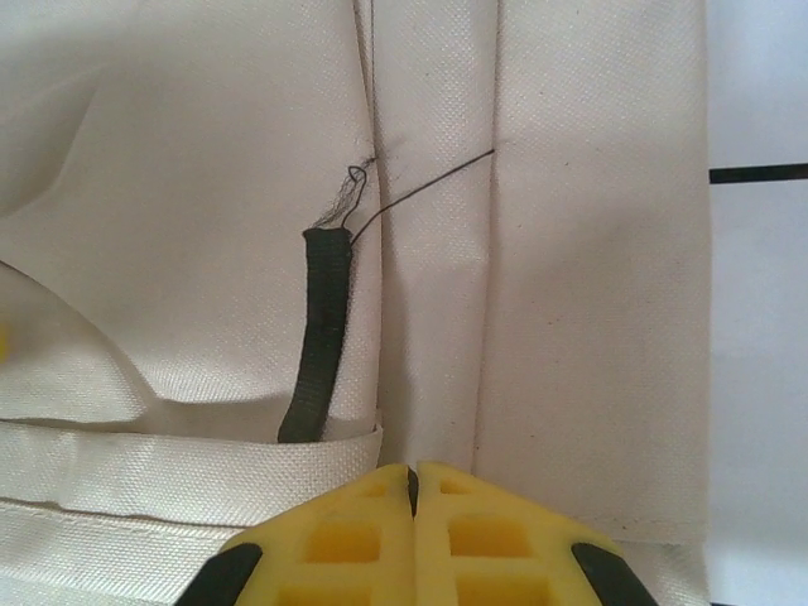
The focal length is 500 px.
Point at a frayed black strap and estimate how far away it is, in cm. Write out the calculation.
Position in the image: (322, 341)
Edge pixels: (304, 443), (331, 228)
Apparent size = sqrt((331 - 304)^2 + (443 - 228)^2) = 217 px
Physical size ≈ 4.8 cm
Distance from the camera = focal length * physical size / apparent size = 500 * 4.8 / 217 = 11.1 cm
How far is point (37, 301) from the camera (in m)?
0.138
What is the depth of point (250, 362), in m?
0.119
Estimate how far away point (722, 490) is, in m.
0.111
